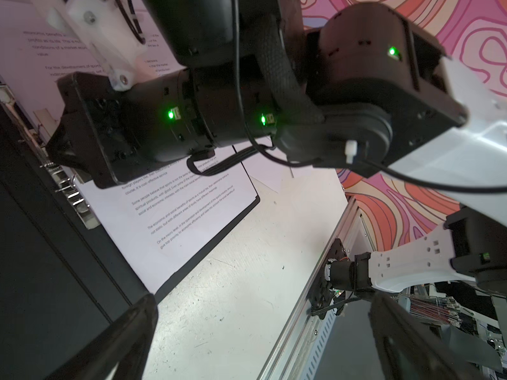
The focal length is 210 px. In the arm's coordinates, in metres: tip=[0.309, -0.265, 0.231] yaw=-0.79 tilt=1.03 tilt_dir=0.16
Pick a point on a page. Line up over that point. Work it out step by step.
Page: at (161, 215)
Going straight down, the gripper lands at: (124, 278)
Error right in the picture: about 0.031 m
Error up in the picture: about 0.071 m
Picture right, in the arm's axes = (cos(yaw), sin(yaw)) = (cos(-0.79), sin(-0.79)) = (0.704, -0.710)
Picture up, in the arm's axes = (-sin(yaw), cos(yaw)) = (0.710, 0.704)
Move = error right * picture right + error up * picture up = 0.031 * (0.704, -0.710) + 0.071 * (0.710, 0.704) = (0.072, 0.028) m
New position = tip + move = (0.309, -0.265) + (0.072, 0.028) = (0.381, -0.237) m
Distance to move = sqrt(0.072^2 + 0.028^2) = 0.077 m
Lined up to begin with (within 0.02 m)? 0.077 >= 0.02, so no
